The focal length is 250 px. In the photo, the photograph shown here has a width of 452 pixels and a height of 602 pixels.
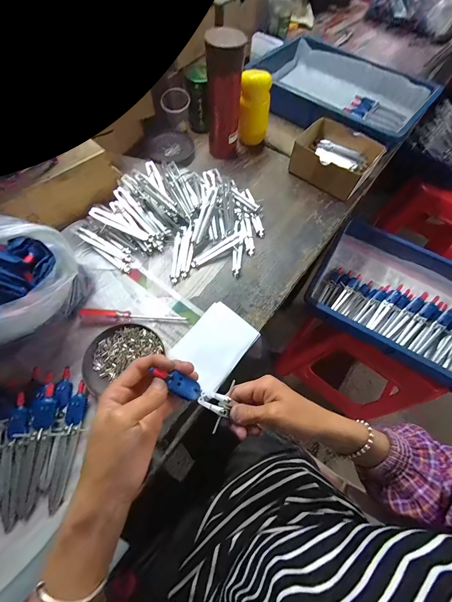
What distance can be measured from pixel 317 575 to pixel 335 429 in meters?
0.12

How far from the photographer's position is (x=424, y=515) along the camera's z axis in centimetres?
26.3

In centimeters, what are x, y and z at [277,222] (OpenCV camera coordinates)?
(10.8, -16.7, 53.6)

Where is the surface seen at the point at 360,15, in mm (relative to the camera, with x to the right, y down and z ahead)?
(481, -1021, 907)

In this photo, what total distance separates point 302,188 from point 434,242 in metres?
0.91

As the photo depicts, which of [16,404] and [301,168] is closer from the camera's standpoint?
[16,404]

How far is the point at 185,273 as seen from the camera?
1.539 ft

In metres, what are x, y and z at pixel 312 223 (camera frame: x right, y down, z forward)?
(0.180, -0.162, 0.529)

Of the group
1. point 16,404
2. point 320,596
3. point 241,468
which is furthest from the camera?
point 241,468

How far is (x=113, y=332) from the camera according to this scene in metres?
0.40

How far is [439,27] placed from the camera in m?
0.84

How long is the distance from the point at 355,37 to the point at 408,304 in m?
1.05

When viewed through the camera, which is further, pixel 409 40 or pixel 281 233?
pixel 409 40

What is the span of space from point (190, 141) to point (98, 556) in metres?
0.71

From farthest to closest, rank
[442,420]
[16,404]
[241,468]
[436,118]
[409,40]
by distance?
[442,420] > [409,40] > [436,118] > [241,468] > [16,404]

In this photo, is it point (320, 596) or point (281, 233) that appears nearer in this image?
point (320, 596)

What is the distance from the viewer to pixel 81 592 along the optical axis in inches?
7.66

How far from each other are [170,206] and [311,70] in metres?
0.65

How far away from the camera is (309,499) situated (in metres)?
0.35

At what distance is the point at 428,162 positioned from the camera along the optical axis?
77.1cm

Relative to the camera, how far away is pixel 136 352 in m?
0.39

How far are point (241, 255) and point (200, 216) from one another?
0.11m

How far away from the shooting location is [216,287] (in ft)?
1.52
